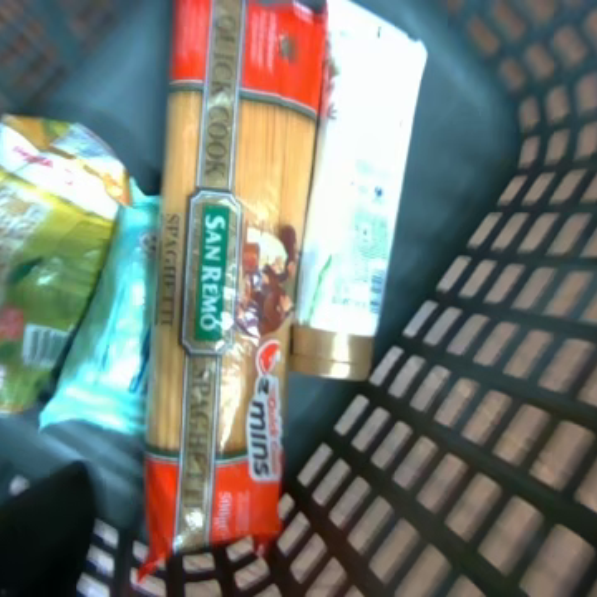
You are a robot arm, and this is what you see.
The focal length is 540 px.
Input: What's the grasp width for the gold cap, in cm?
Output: about 2.4 centimeters
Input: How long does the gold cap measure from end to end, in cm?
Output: about 4.5 centimeters
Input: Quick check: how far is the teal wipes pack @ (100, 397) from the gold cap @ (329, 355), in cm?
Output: about 11.9 centimeters
